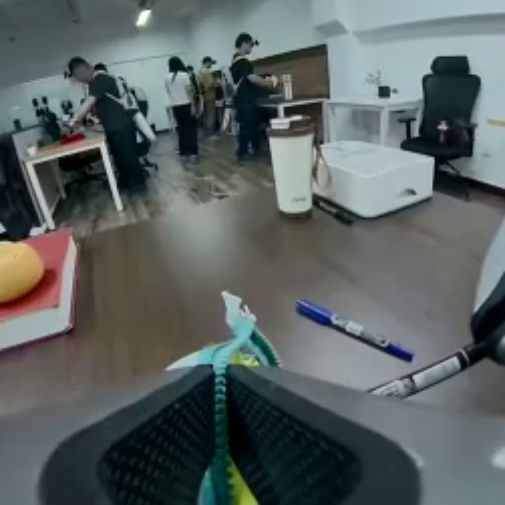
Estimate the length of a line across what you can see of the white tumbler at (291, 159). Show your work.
Physical size: about 18.7 cm
Edges: (291, 117), (291, 216)
Apparent size = 216 - 117 = 99 px
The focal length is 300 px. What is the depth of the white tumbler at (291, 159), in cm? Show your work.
Distance = focal length * physical size / apparent size = 300 * 18.7 / 99 = 56.7 cm
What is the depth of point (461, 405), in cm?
20.0
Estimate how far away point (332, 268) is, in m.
0.420
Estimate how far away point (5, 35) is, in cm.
412.8
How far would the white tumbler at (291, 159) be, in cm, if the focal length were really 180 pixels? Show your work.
Distance = focal length * physical size / apparent size = 180 * 18.7 / 99 = 34.0 cm
